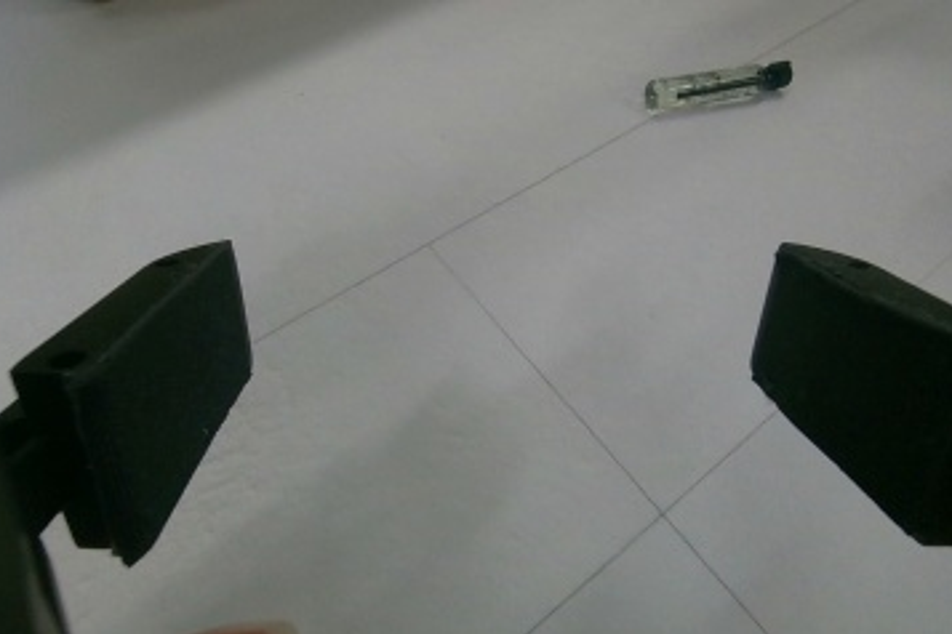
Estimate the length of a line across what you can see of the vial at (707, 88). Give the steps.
Actual size ≈ 5.3 cm
Endpoints: (643, 99), (791, 76)
Apparent size = √((791 − 643)² + (99 − 76)²) = 150 px
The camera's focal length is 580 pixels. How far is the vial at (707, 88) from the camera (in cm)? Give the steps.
Distance from the camera = focal length × actual size / apparent size = 580 × 5.3 / 150 = 20.5 cm
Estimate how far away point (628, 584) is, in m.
0.123
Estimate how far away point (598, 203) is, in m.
0.176
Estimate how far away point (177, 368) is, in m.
0.075
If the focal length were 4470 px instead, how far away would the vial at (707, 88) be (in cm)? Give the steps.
Distance from the camera = focal length × actual size / apparent size = 4470 × 5.3 / 150 = 157.9 cm
